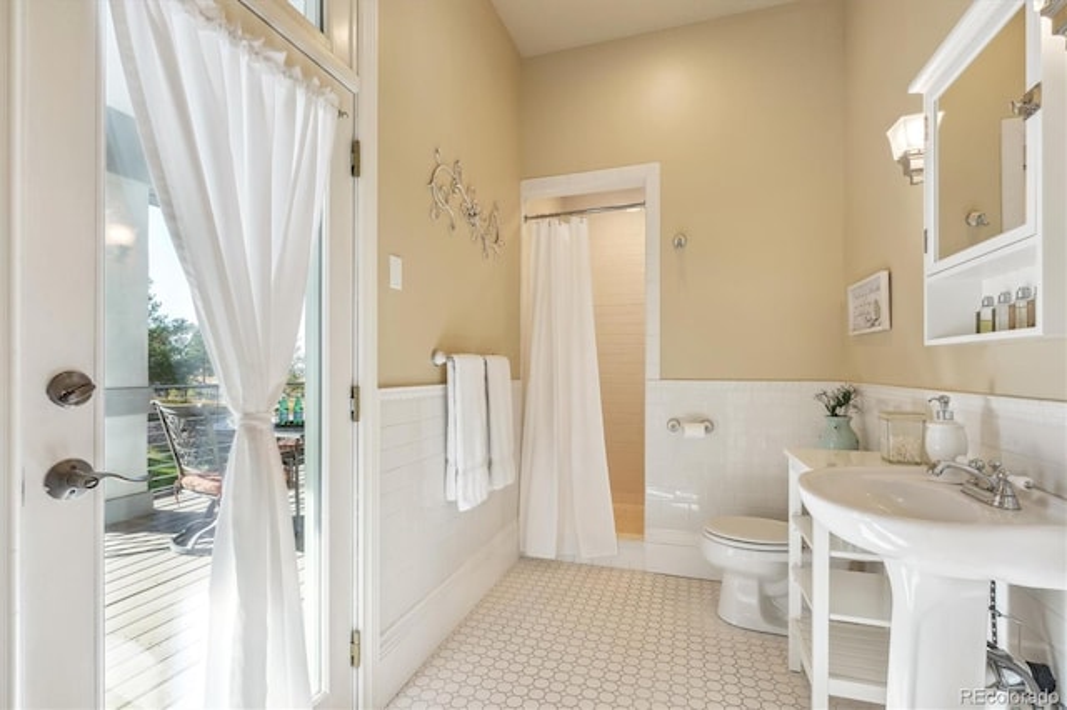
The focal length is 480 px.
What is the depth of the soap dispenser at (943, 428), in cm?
132.7
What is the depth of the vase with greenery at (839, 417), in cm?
221.3
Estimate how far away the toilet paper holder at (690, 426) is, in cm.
264.6
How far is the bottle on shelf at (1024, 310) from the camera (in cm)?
113.5
